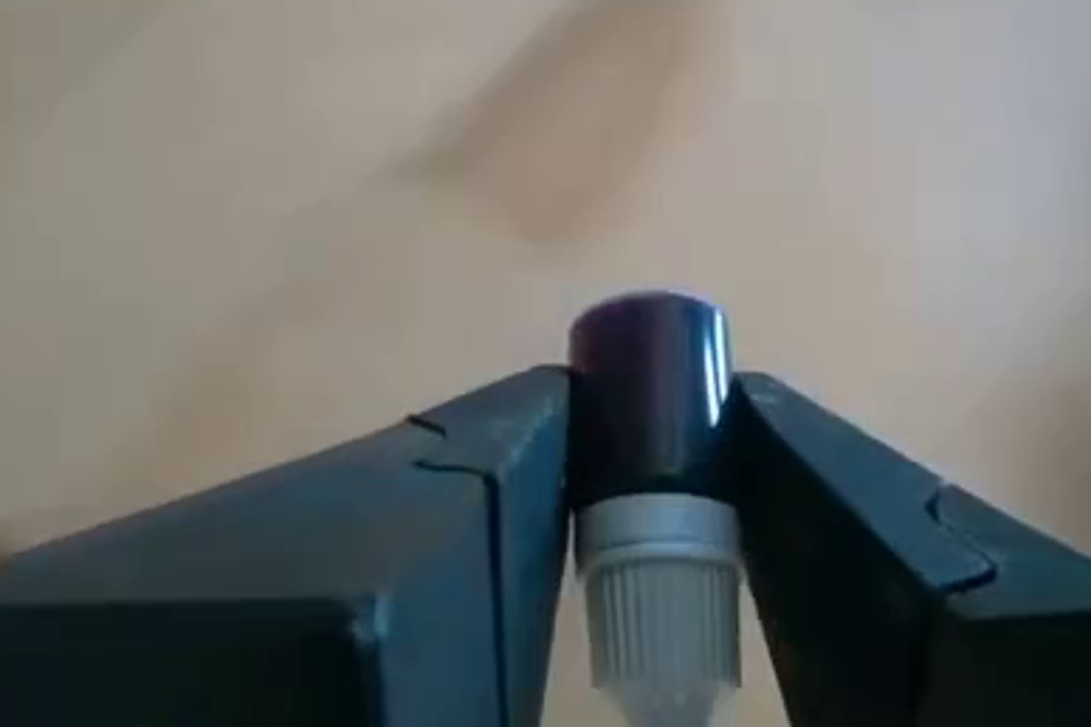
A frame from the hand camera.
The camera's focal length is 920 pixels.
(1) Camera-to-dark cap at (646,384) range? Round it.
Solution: 9 cm
